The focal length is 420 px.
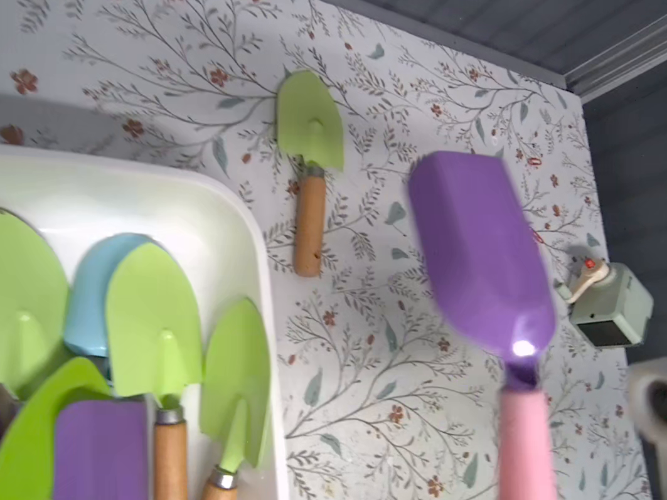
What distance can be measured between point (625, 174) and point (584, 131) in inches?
3.23

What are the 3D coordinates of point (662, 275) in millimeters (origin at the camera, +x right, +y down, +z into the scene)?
(435, 36, 633)

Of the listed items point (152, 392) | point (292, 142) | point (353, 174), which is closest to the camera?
point (152, 392)

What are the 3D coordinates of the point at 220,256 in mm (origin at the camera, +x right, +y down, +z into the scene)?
(-83, 5, 298)

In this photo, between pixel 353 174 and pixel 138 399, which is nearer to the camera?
pixel 138 399

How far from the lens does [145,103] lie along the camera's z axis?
320 mm

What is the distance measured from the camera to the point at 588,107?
72.8 cm

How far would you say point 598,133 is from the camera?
2.341ft

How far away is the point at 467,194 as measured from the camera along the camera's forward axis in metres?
0.195

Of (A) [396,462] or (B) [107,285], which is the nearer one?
(B) [107,285]

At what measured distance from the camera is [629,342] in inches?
21.15

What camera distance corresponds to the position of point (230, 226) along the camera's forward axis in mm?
274

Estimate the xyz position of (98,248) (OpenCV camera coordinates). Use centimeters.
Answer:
(-16.0, -0.1, 26.7)

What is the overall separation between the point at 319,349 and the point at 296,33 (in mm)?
282

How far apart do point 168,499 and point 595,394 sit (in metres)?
0.533

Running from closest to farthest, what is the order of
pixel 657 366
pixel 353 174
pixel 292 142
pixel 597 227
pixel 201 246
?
pixel 657 366 → pixel 201 246 → pixel 292 142 → pixel 353 174 → pixel 597 227

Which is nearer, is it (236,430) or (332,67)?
(236,430)

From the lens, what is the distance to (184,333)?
27.5 cm

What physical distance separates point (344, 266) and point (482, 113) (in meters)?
0.287

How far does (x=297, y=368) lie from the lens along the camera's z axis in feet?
1.117

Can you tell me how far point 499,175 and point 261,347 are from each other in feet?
0.511

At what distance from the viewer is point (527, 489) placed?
16.7 cm

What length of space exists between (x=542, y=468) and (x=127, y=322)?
0.226m
